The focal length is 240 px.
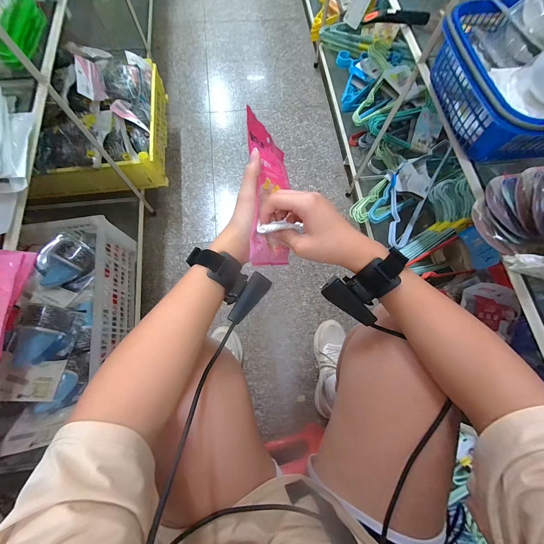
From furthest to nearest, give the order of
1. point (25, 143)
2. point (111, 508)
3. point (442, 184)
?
1. point (442, 184)
2. point (25, 143)
3. point (111, 508)

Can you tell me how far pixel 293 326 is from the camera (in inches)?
29.01

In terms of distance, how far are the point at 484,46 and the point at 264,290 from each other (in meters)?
0.524

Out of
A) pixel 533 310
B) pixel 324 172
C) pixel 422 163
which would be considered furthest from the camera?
pixel 324 172

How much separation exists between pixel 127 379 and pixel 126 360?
0.016m

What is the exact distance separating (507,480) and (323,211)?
288mm

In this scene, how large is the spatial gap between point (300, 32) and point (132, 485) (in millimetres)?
1725

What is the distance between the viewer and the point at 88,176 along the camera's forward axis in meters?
0.699

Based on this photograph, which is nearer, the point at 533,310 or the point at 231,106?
the point at 533,310

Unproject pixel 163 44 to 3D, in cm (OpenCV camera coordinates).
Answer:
(-53.1, -111.0, 114.6)

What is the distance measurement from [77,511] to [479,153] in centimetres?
59.9

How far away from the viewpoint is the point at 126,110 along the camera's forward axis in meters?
0.668

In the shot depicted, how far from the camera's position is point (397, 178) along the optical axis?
69.2 cm

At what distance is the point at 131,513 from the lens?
16.0 cm

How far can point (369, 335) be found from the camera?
0.326m

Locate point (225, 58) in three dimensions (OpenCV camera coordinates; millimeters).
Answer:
(-221, -1015, 1116)

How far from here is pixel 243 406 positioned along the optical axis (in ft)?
1.057

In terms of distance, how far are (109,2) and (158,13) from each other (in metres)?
0.406

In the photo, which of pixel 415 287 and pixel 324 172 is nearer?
pixel 415 287

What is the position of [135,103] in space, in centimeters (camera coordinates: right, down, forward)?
(-39.3, -48.5, 67.9)

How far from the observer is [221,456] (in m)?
0.273

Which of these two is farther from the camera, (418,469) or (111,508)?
(418,469)

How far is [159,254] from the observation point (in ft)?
2.631
